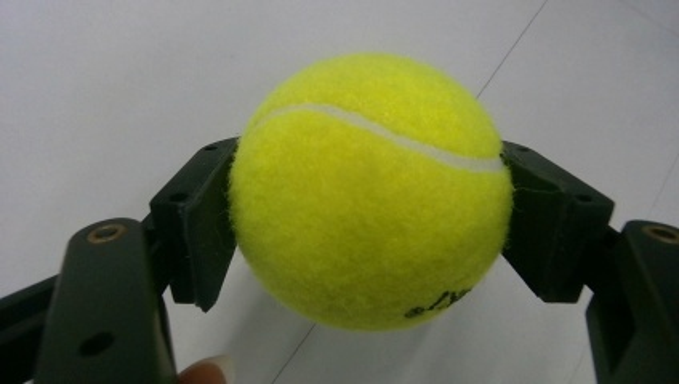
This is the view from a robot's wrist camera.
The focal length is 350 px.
distance camera the tennis ball
(Unit: m)
0.069 meters

For a two-finger grasp, how wide is the tennis ball? (Unit: m)
0.068 meters

